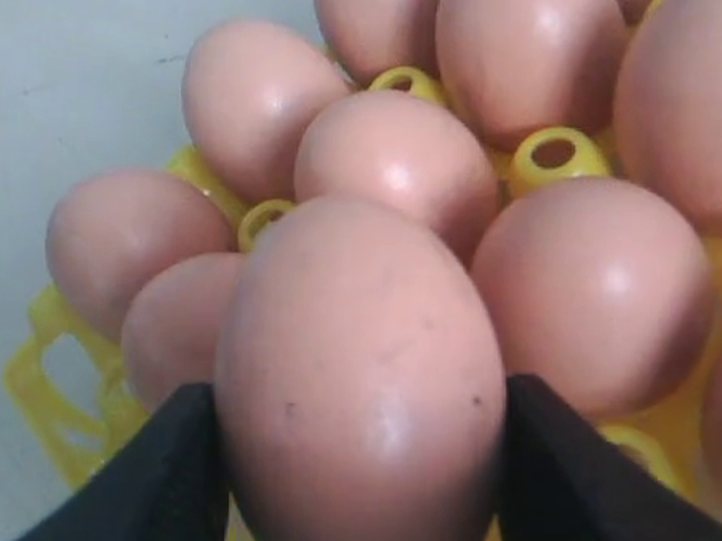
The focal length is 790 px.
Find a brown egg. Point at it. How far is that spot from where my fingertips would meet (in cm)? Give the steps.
Where the fingertips would meet: pixel (358, 440), depth ≈ 12.0 cm
Brown egg: pixel (361, 402), depth ≈ 9.4 cm
Forward = object depth − fingertip depth = 9.4 − 12.0 = -2.6 cm
Right of the fingertips ≈ 0.0 cm
Down from the fingertips ≈ -1.2 cm
Distance = √(forward² + right² + down²) = √((-2.6)² + 0.0² + (-1.2)²) = 2.9 cm
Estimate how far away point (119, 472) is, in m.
0.090
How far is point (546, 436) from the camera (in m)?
0.096
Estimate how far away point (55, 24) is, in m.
0.401
